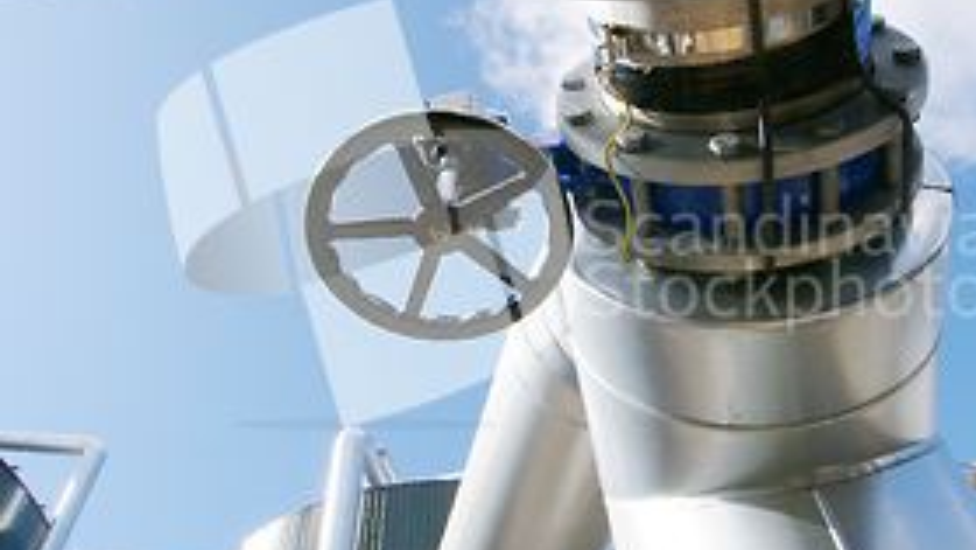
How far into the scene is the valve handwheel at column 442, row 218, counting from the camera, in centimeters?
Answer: 137.4 cm
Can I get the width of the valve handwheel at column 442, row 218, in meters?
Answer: 0.290 m
